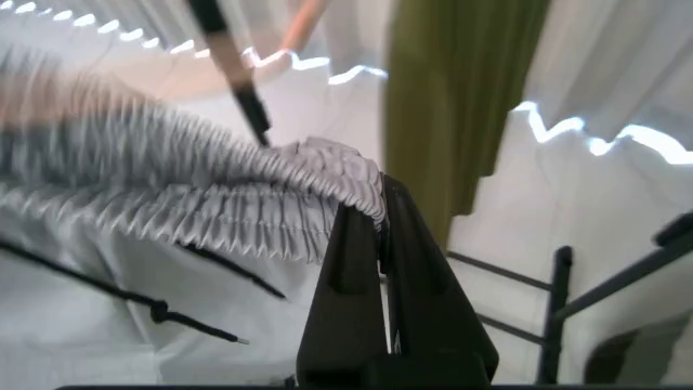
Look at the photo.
The z-distance from the camera to the point at (312, 122) is 53.0in.
Measured from the camera, the closer of the point at (197, 66) and the point at (614, 223) is the point at (614, 223).
By my estimate, the point at (557, 100) is 43.8in from the camera.
From where the picture was taken, the point at (677, 101) is about 38.8in away.
The range from the camera to the point at (631, 165) is 42.1in.
Measured from the camera, the point at (656, 121) is 41.6in away.
